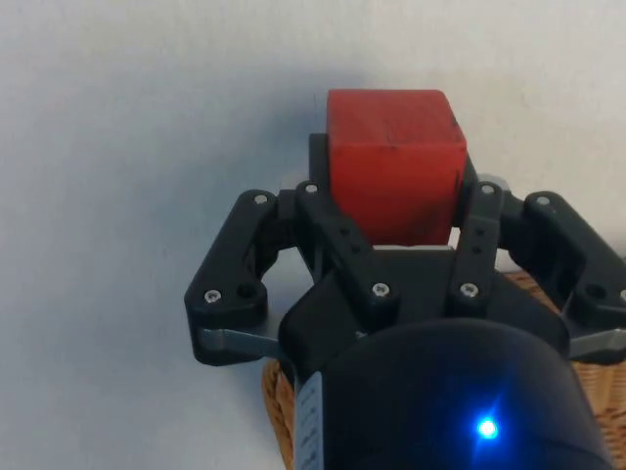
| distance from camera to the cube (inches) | 7.4 |
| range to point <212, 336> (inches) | 6.0 |
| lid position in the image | Can't see any lid |
